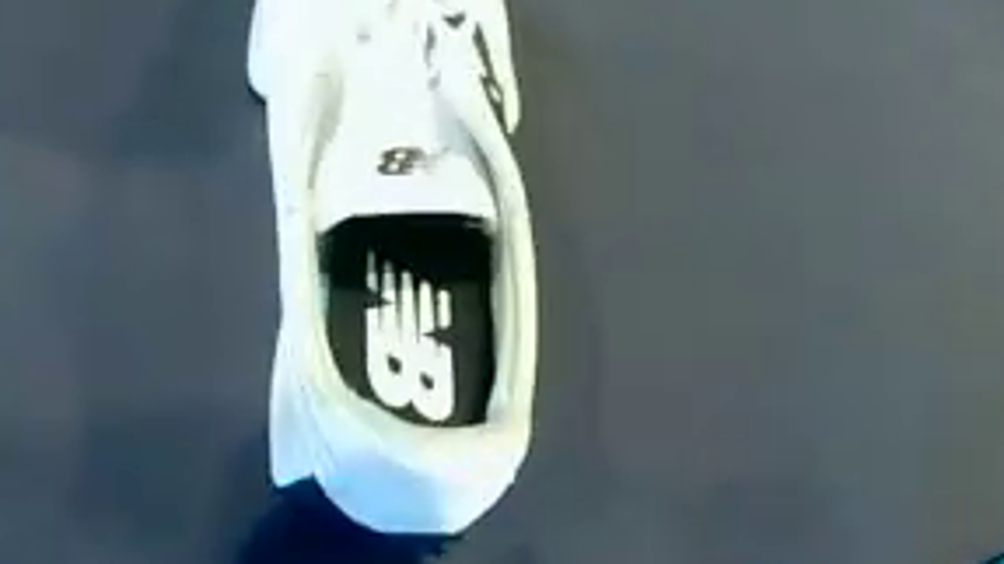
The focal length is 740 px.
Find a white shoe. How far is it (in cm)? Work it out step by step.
Pixel: (379, 22)
Endpoints: (275, 184), (520, 174)
Size in pixels = √((520 - 275)² + (184 - 174)²) = 245 px
Actual size ≈ 7.1 cm
Depth = focal length × actual size / size in pixels = 740 × 7.1 / 245 = 21.4 cm
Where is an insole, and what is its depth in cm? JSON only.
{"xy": [411, 274], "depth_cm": 20.7}
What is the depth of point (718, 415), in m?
0.32
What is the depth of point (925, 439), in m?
0.34
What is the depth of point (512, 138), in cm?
31.7
